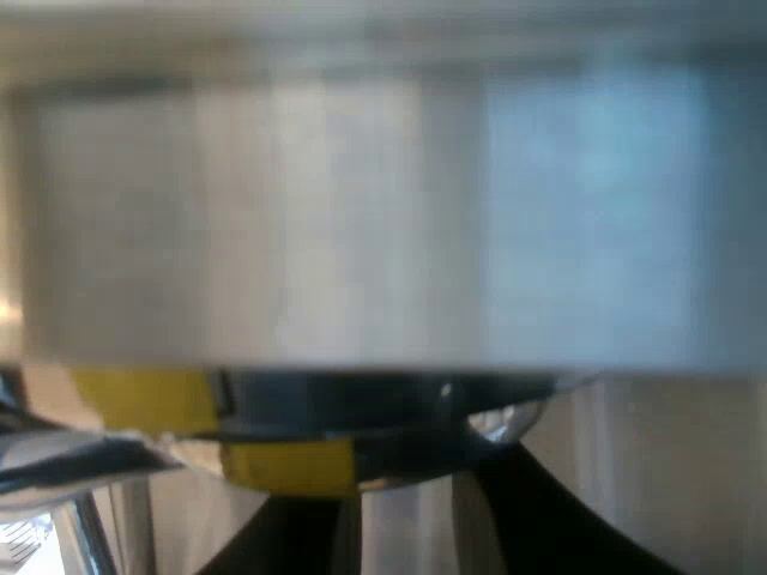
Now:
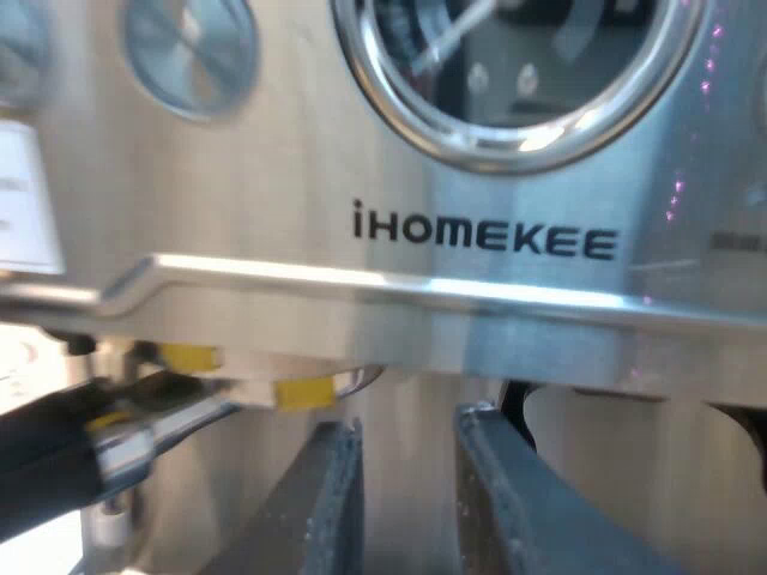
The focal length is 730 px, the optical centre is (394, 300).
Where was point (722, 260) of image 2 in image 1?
out of view
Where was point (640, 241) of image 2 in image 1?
out of view
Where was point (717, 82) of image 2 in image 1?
out of view
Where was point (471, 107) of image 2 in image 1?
out of view
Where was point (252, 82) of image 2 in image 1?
out of view
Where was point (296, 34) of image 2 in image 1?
out of view
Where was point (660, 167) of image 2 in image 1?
out of view
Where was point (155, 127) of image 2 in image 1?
out of view
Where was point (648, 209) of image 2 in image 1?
out of view
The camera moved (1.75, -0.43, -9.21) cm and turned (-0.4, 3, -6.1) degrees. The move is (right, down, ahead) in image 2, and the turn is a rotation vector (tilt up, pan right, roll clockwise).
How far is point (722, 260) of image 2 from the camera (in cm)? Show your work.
Match in image 1: out of view, so can't triangulate
Estimated depth ≈ 10.8 cm
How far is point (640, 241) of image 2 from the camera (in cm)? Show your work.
Match in image 1: out of view, so can't triangulate
Estimated depth ≈ 10.8 cm
